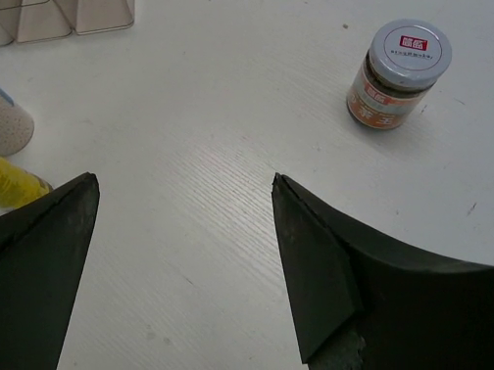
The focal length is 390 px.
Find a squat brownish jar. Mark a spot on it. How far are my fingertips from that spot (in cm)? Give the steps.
Where the fingertips would meet: at (184, 183), depth ≈ 14.9 cm
Squat brownish jar: at (409, 56), depth ≈ 30.3 cm
Ahead = object depth − fingertip depth = 30.3 − 14.9 = 15.4 cm
Right of the fingertips ≈ 17.2 cm
Down from the fingertips ≈ -8.4 cm
Distance = √(ahead² + right² + down²) = √(15.4² + 17.2² + (-8.4)²) = 24.6 cm
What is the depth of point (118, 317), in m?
0.339
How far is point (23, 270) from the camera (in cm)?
8.6
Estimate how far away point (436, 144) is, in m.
0.369
